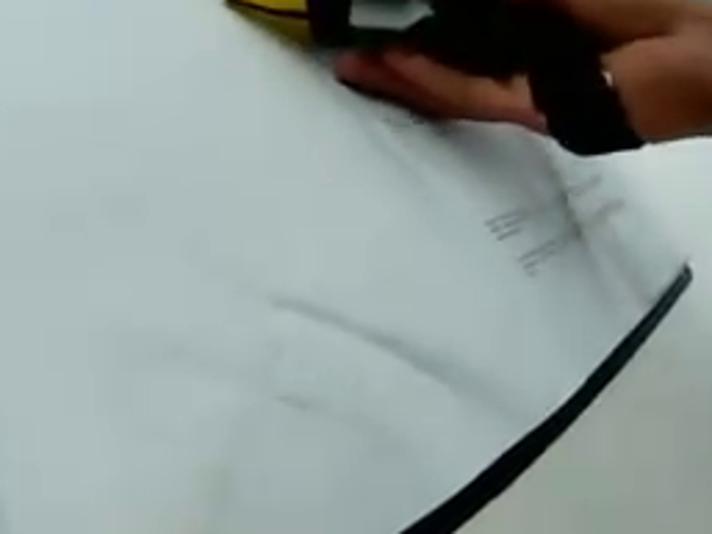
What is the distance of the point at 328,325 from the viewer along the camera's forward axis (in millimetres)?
170

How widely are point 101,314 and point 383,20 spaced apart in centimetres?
16.2

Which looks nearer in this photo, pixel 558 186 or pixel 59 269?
pixel 59 269

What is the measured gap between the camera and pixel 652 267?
0.934 ft

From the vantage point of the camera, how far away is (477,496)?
162 millimetres

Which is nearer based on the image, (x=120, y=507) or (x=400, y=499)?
(x=120, y=507)

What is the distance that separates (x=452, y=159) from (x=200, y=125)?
4.48 inches

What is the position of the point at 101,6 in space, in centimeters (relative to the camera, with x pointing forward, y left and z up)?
(24.3, 11.6, 12.8)

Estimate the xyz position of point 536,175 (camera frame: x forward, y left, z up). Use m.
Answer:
(0.287, -0.094, 0.046)

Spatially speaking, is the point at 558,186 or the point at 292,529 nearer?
the point at 292,529

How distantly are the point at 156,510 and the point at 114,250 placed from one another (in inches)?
3.03

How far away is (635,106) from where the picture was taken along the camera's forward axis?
192 millimetres

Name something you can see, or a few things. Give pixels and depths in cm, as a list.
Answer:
- blank page [192, 231]: 17.3 cm

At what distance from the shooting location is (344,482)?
140 mm

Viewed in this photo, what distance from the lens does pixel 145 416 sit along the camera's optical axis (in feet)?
0.425

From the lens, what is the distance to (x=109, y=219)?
16.3cm

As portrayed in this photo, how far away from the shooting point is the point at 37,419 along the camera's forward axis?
11.7 centimetres

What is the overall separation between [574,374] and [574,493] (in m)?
0.042
